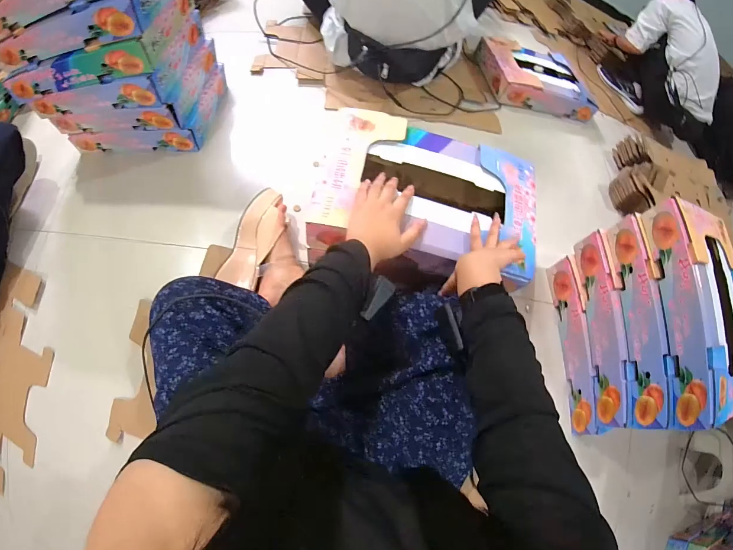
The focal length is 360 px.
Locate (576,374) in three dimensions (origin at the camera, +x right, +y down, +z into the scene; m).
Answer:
(0.472, 0.211, 0.689)

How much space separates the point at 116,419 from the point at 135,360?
0.421ft

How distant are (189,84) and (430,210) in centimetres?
58.7

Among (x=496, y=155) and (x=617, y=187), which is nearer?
(x=496, y=155)

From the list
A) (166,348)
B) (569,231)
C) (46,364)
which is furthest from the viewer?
(569,231)

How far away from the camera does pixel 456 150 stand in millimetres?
630

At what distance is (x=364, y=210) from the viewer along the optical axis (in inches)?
21.26

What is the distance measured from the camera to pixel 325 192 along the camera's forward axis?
568mm

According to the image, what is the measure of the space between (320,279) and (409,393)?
0.744 feet

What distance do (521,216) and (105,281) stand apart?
33.43 inches

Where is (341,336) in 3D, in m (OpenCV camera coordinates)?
(-0.028, 0.069, 0.404)

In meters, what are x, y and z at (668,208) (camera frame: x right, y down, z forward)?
(0.525, -0.127, 0.458)

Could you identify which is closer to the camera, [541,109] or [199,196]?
[199,196]

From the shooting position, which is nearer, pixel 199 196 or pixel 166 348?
pixel 166 348

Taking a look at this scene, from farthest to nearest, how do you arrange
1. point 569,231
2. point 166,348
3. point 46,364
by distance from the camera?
1. point 569,231
2. point 46,364
3. point 166,348

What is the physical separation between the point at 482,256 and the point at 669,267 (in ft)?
1.218

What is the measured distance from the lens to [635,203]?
848mm

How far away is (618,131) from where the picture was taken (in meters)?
1.063

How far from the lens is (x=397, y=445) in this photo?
468 mm

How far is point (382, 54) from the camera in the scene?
75.9cm

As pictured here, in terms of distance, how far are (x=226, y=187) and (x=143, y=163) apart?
0.781 ft

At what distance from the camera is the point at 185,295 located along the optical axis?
0.489 metres

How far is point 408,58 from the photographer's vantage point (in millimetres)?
771
